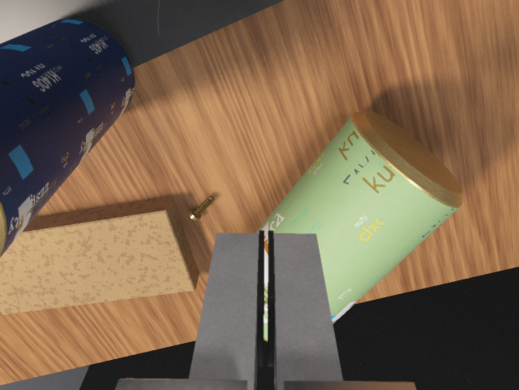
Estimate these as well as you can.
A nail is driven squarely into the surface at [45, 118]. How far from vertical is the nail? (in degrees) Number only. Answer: 90
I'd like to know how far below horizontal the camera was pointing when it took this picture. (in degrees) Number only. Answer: 59
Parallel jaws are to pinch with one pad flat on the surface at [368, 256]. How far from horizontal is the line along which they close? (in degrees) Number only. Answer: 85
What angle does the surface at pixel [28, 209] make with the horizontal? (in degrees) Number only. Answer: 90
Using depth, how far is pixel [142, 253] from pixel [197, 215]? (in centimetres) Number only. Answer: 4
